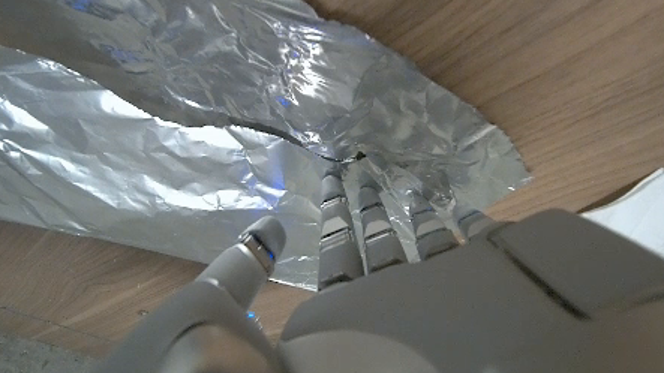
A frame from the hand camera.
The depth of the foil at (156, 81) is 160 mm.
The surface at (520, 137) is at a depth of 165 mm.
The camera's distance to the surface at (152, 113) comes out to 172 mm.
